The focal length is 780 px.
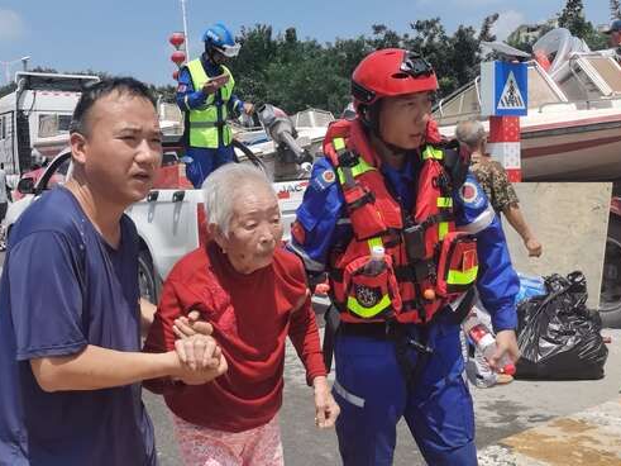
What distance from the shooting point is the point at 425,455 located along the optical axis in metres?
2.67

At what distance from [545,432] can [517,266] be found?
2758 millimetres

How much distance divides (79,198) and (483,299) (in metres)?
1.54

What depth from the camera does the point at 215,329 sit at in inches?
87.8

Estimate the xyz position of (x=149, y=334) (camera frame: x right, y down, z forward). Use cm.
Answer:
(-46, 29, 222)

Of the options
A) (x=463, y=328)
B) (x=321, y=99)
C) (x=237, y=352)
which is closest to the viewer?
(x=237, y=352)

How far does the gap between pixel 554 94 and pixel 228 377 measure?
6726 millimetres

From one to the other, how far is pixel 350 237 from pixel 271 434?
0.70 m

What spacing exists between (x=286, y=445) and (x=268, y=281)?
2090 millimetres

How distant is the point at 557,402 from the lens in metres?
4.82

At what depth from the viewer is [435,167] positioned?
2.65 meters

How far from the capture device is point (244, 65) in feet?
147

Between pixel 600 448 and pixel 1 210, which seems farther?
pixel 1 210

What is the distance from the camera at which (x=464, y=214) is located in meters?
2.76

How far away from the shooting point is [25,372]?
1.70 meters

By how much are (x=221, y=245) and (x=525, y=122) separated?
19.2 ft

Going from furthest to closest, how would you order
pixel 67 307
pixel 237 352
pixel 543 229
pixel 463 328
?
pixel 543 229
pixel 463 328
pixel 237 352
pixel 67 307

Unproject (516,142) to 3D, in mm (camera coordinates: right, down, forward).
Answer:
(1631, -718, 6326)

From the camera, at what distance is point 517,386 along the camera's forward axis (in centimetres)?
515

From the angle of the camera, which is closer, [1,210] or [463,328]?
[463,328]

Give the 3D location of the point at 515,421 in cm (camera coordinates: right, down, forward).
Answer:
(116, 107, 453)

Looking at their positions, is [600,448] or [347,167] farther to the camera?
[600,448]

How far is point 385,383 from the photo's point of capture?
8.42 ft
